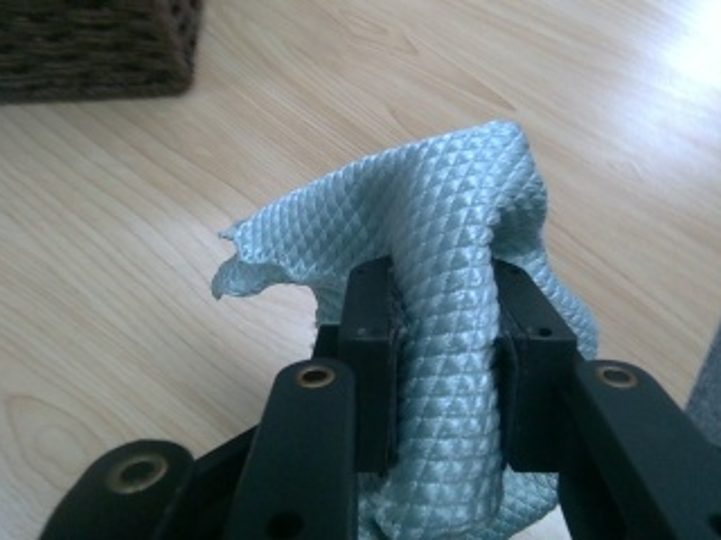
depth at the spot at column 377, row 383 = 7 centimeters
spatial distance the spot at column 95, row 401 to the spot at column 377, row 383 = 18 centimeters
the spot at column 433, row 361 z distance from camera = 8 centimeters
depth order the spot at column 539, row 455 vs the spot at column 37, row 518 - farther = the spot at column 37, row 518
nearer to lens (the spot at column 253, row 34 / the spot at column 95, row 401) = the spot at column 95, row 401
